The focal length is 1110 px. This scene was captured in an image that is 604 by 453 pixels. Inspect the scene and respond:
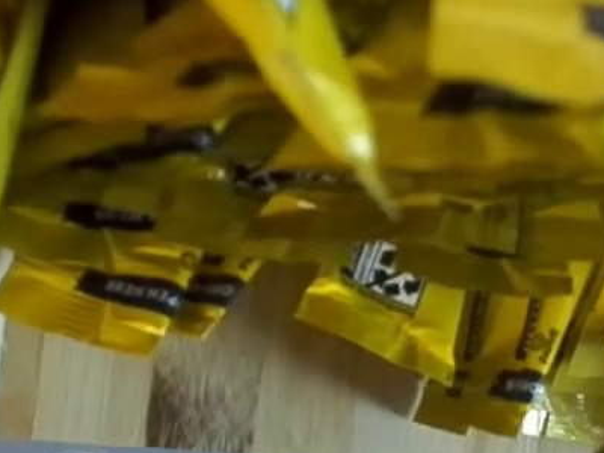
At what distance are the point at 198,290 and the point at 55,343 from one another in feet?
0.178

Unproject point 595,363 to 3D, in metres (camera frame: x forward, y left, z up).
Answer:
(0.228, -0.062, -0.029)

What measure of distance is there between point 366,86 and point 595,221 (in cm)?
7.7

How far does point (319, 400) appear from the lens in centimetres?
24.3

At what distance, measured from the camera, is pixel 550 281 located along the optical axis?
17.4 centimetres

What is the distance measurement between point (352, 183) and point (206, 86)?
2.04 inches

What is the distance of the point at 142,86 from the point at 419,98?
0.109ft

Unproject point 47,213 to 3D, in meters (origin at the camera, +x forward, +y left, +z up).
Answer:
(0.172, 0.036, 0.002)

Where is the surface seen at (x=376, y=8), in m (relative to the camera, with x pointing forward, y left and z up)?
(0.112, -0.008, 0.022)

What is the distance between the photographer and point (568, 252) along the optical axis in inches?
6.62

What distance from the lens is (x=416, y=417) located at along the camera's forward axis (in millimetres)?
241

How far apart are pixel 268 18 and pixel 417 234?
3.41 inches

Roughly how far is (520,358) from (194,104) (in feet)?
0.328

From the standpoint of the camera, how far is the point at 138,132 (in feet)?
0.421

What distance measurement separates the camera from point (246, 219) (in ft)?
0.537

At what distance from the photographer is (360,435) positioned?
0.245 meters

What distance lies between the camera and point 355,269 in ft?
0.629

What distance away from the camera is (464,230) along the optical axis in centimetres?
16.6
